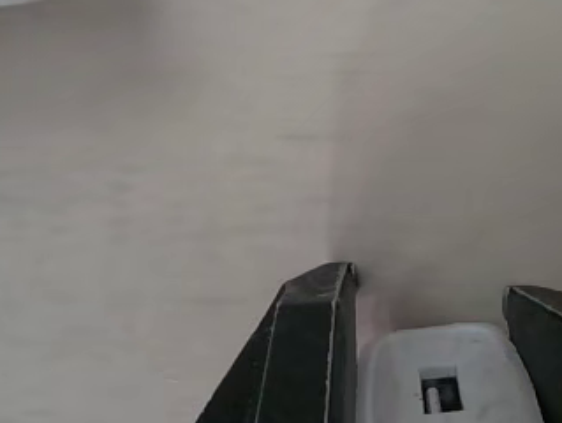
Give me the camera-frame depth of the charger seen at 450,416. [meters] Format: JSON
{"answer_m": 0.079}
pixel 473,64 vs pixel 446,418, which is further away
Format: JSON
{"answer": "pixel 473,64"}
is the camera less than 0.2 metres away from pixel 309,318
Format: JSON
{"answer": true}
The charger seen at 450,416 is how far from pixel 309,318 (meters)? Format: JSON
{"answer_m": 0.020}
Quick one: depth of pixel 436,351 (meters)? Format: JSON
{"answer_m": 0.089}
